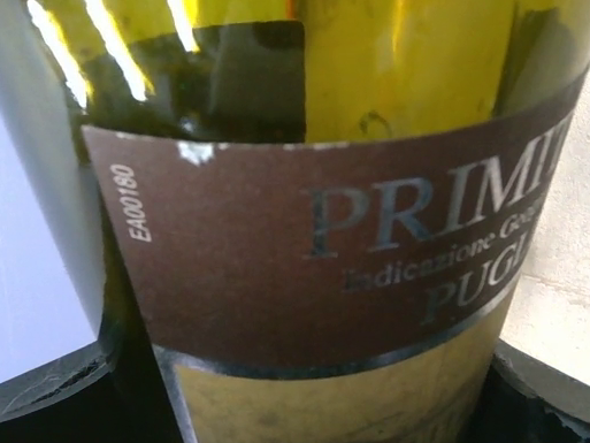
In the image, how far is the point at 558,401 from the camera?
0.243 ft

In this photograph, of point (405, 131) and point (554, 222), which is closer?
point (405, 131)

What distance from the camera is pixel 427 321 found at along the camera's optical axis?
0.06 meters

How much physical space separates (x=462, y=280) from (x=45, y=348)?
676 millimetres

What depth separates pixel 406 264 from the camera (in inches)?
2.29

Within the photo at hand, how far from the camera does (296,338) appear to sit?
62 millimetres

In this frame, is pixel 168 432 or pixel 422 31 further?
pixel 168 432

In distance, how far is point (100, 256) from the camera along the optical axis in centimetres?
6.3

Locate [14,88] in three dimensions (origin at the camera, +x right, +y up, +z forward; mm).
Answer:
(-30, 14, 56)

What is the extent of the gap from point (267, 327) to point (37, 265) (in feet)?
2.05

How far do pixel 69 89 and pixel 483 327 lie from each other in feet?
0.20

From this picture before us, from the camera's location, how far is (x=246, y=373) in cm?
6.6

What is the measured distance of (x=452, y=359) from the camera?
7.1 centimetres

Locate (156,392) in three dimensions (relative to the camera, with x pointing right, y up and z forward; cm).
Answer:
(-2.0, -2.6, 7.5)

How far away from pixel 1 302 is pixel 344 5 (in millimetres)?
662

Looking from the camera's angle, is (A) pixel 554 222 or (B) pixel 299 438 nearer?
(B) pixel 299 438

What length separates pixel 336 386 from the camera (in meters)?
0.07

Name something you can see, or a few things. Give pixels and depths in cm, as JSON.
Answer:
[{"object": "wine bottle", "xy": [336, 241], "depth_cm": 5.5}]
